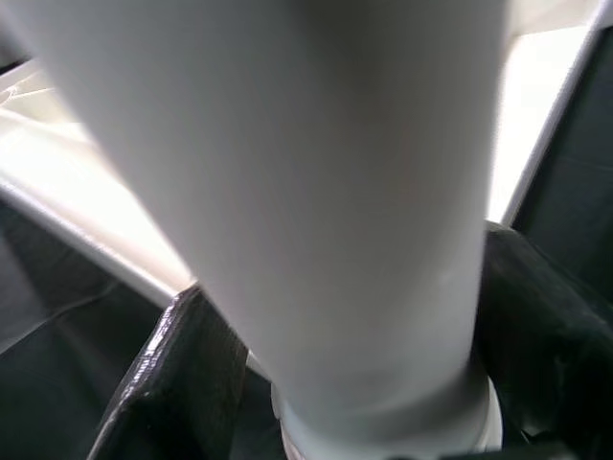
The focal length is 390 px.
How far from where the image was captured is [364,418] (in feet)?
0.206

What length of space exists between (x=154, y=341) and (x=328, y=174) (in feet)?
0.137

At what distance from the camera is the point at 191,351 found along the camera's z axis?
0.209 ft

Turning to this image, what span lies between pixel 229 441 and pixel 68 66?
0.064m

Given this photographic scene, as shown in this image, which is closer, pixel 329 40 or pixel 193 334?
pixel 329 40

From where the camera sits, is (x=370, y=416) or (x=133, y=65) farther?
(x=370, y=416)

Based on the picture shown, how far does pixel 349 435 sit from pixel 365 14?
63 mm

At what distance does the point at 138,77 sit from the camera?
43mm

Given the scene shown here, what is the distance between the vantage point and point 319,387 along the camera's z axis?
0.061 meters

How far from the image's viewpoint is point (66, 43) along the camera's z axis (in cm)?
4.2

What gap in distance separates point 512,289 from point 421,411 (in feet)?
0.081

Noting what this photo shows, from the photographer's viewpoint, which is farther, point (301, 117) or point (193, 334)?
point (193, 334)

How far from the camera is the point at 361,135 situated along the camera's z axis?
45mm

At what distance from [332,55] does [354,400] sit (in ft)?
0.162

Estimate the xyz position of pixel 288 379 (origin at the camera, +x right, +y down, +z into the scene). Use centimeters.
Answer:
(-0.3, 2.5, 6.3)

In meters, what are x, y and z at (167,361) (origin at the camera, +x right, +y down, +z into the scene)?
(-0.022, 0.022, 0.061)

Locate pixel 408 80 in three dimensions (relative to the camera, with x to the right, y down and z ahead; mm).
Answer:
(11, -16, 43)

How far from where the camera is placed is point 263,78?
1.61 inches

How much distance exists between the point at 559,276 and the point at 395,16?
0.162 feet

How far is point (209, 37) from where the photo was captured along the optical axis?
0.128ft

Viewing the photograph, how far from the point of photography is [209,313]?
0.070 metres
